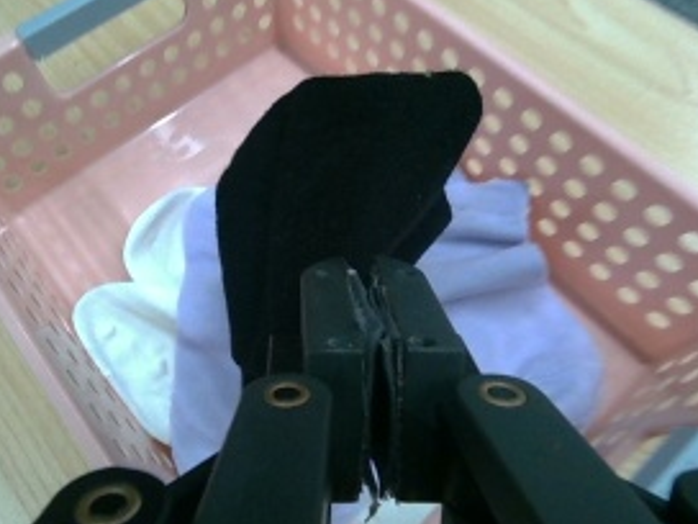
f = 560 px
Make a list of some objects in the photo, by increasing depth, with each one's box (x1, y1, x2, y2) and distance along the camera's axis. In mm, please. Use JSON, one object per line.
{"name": "lavender cloth", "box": [169, 172, 603, 470], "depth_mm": 240}
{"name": "white sock", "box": [72, 188, 200, 444], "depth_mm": 254}

